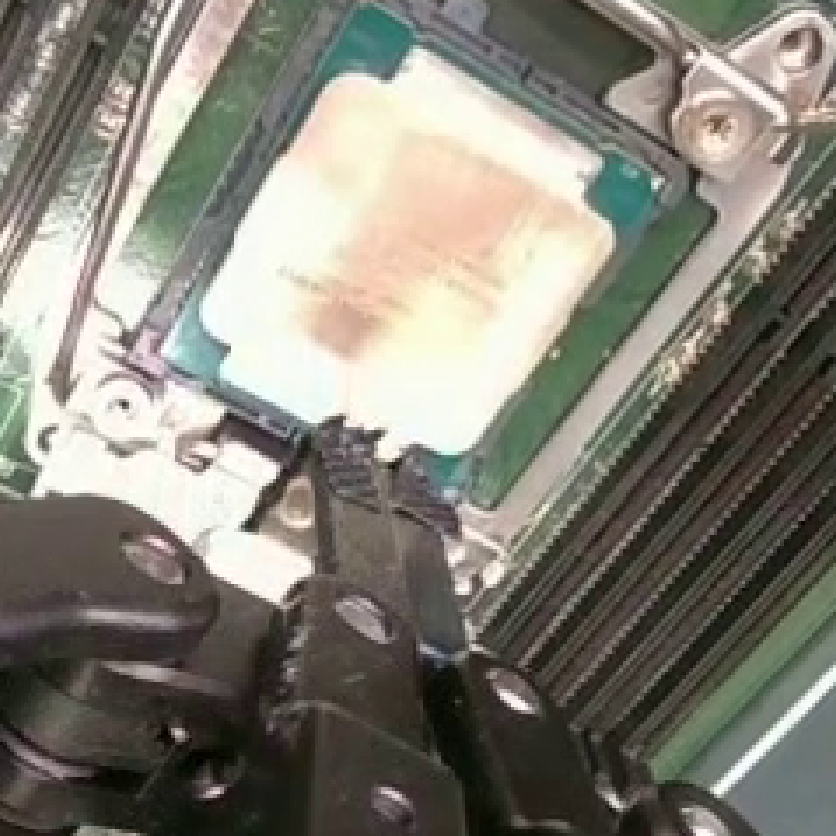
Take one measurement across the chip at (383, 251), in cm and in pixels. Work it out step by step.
True size ≈ 4.3 cm
Opposite edges: (268, 178), (543, 352)
Size in the image = √((543 - 268)² + (352 - 178)²) = 325 px
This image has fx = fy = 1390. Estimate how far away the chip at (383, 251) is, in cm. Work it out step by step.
Depth = focal length × true size / size in the image = 1390 × 4.3 / 325 = 18.4 cm
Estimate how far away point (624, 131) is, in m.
0.172
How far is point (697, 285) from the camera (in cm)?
18.6
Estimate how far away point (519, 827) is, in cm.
10.5
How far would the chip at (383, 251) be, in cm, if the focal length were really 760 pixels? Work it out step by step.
Depth = focal length × true size / size in the image = 760 × 4.3 / 325 = 10.1 cm
